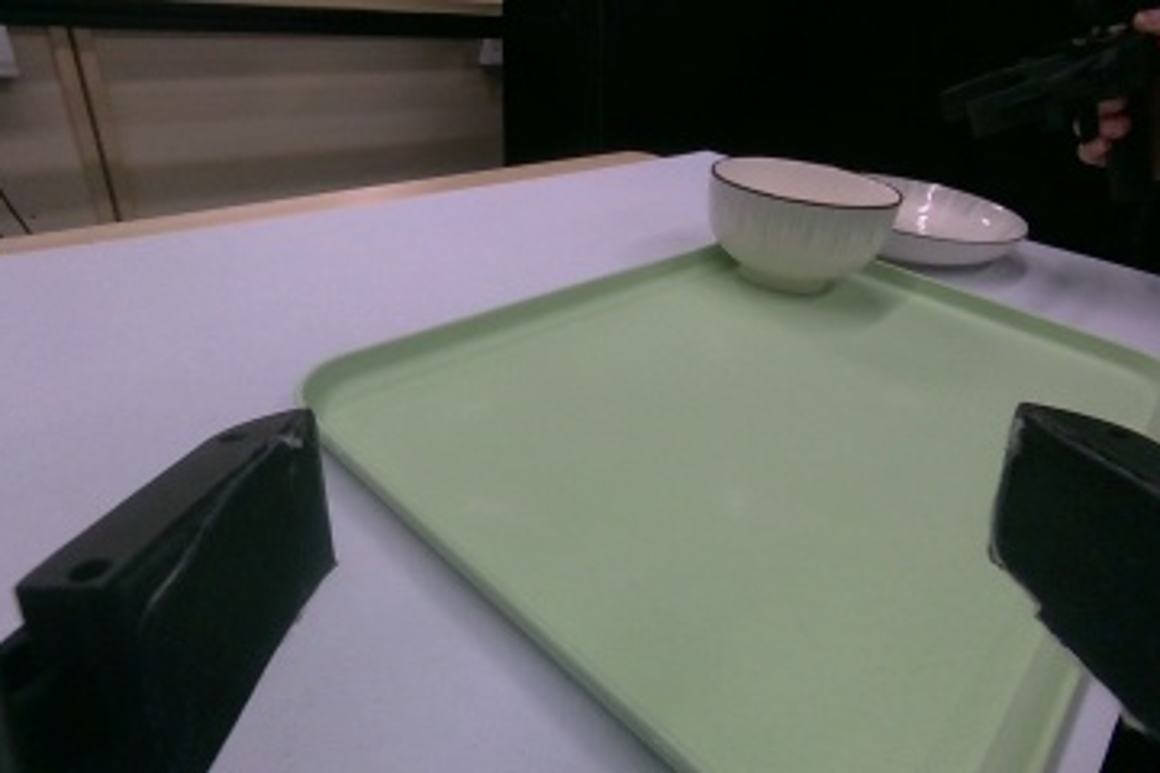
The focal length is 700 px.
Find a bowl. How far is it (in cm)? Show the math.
Pixel: (800, 220)
Endpoints: (711, 209), (885, 244)
Apparent size = √((885 - 711)² + (244 - 209)²) = 177 px
Physical size ≈ 10.2 cm
Depth = focal length × physical size / apparent size = 700 × 10.2 / 177 = 40.3 cm
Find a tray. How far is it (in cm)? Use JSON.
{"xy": [745, 484], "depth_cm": 26.5}
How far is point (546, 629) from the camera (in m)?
0.191
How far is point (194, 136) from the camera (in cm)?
142.9
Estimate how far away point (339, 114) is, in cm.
161.2
